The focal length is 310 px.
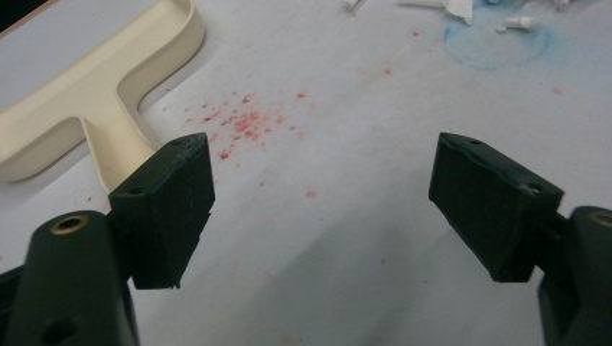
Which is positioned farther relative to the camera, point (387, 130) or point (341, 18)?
point (341, 18)

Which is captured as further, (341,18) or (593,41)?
(341,18)

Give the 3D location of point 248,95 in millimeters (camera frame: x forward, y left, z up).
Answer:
(177, 32, 44)

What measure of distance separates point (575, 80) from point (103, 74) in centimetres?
28.4

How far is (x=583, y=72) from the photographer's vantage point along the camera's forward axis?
0.130 metres

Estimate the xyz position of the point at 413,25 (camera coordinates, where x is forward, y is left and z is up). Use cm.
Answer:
(16.9, -5.8, 8.1)

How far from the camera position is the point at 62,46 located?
27.5cm

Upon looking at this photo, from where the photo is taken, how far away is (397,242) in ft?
0.383

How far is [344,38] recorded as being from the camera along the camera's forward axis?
179mm

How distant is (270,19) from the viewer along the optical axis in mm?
208

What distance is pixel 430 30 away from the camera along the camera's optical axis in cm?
16.4

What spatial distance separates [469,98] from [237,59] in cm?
13.5

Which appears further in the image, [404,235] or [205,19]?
[205,19]

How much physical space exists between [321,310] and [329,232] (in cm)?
2.9

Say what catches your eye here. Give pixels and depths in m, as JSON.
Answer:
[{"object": "dustpan handle", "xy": [108, 123], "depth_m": 0.195}]

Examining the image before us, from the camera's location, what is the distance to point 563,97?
0.415 feet

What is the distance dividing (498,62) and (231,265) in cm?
15.0

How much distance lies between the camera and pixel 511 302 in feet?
0.323
